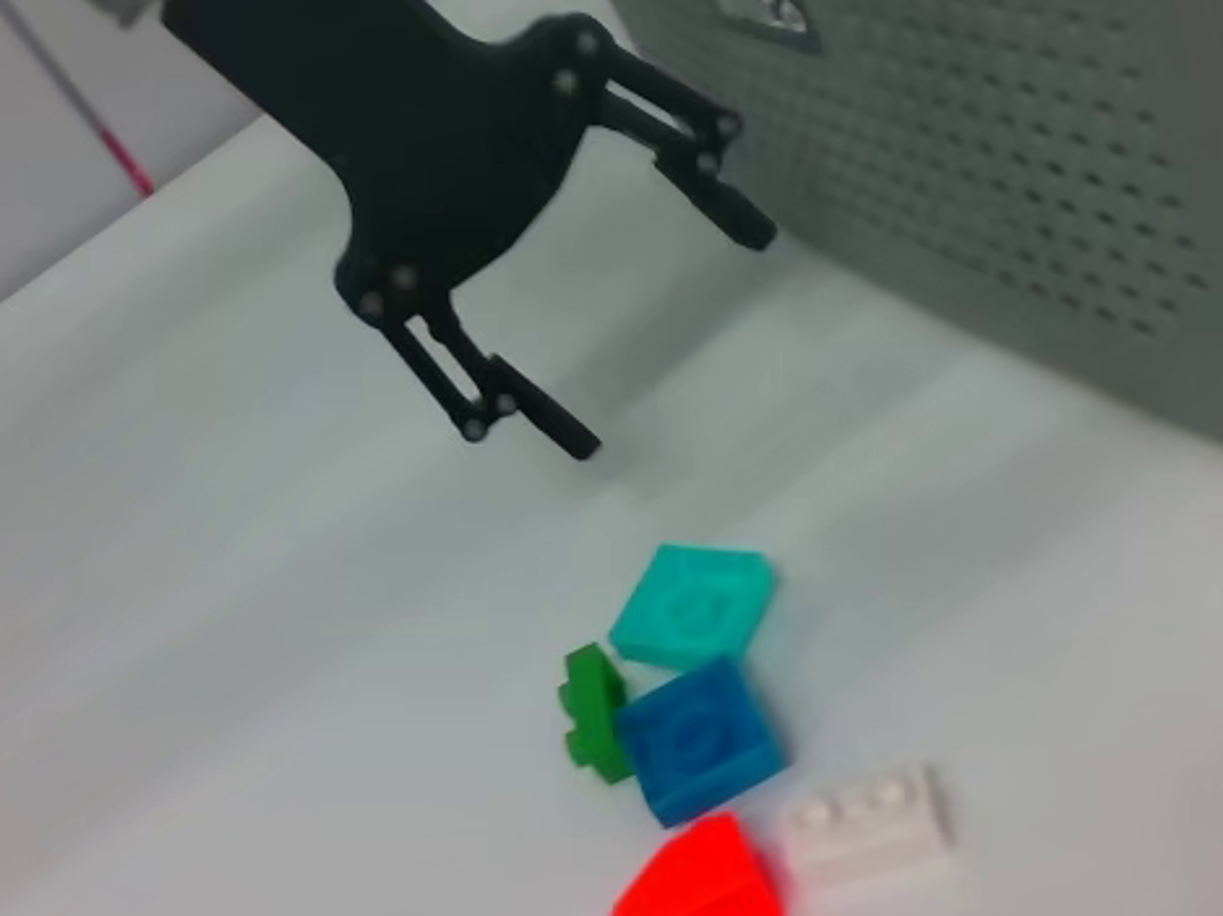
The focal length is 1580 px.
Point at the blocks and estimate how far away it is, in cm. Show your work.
Location: (694, 598)
Opposite edges: (631, 590), (760, 624)
Size in pixels = sqrt((760 - 631)**2 + (624 - 590)**2) = 133 px
Physical size ~ 3.5 cm
Depth = focal length * physical size / size in pixels = 1580 * 3.5 / 133 = 41.6 cm
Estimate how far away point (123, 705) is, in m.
0.503
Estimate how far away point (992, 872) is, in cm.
31.3
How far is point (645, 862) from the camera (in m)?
0.356
